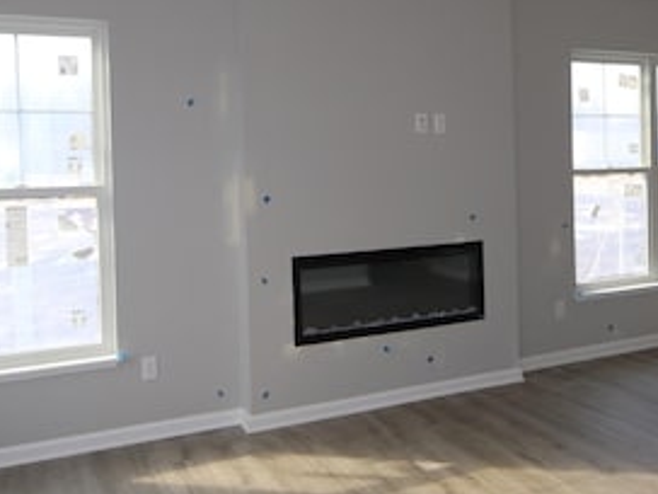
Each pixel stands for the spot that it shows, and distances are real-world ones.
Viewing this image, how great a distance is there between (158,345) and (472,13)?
8.96 ft

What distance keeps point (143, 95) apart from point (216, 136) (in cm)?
44

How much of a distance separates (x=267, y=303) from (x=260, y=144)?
878 mm

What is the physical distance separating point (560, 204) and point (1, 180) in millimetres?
3518

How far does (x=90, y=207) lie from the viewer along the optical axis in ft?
12.6

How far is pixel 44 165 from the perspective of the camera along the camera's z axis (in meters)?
3.75

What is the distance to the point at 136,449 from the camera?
3.92 meters

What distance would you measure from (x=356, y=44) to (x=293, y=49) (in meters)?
0.40

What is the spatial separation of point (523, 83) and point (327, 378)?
2.35 metres

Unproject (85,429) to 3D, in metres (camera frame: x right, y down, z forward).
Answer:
(-1.23, 0.91, 3.89)

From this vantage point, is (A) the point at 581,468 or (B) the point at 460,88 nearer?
(A) the point at 581,468

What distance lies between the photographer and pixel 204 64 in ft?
12.8

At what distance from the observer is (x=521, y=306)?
494cm

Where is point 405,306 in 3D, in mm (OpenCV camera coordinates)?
(471, 343, 4428)

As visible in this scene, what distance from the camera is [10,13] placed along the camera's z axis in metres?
3.51

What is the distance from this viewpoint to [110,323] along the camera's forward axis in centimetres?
393

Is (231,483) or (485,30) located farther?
(485,30)

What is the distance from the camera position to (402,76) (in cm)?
424

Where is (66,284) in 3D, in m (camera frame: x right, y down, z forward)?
(-1.35, 0.17, 3.85)

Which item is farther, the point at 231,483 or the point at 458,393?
the point at 458,393

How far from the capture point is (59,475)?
363 cm
